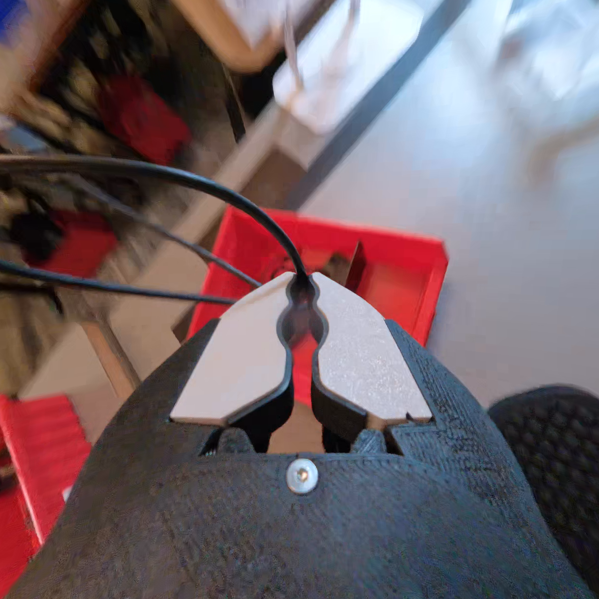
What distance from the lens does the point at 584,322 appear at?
0.964 feet

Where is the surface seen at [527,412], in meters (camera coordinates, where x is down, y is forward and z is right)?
(0.124, 0.292, 0.254)

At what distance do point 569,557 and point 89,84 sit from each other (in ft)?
9.239

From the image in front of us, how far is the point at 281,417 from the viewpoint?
0.247 feet

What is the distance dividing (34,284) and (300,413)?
7.778ft

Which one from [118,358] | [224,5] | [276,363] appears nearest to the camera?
[276,363]

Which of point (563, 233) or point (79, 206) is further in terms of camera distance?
point (79, 206)

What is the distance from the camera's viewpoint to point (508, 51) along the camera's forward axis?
1.148ft

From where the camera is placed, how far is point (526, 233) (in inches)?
12.68

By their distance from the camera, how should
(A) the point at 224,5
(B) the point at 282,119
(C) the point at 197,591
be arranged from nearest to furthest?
(C) the point at 197,591 < (A) the point at 224,5 < (B) the point at 282,119

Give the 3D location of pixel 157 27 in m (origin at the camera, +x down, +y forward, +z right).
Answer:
(-1.882, 1.812, -0.971)

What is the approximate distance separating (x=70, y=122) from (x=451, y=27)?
2.837 metres

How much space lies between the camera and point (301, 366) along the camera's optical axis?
1.327 ft

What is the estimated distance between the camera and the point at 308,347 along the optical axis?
0.412 meters

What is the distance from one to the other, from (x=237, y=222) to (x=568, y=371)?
0.449 metres

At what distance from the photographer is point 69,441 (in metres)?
0.488

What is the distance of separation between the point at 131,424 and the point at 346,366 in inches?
2.18

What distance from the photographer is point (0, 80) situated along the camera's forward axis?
1016 mm

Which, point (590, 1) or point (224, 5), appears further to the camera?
point (590, 1)

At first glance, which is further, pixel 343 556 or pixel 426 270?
pixel 426 270

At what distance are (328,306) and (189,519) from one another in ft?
0.236

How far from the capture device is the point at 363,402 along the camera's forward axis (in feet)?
0.222

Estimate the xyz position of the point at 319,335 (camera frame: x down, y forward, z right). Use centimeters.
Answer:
(1.4, 10.3, 0.8)
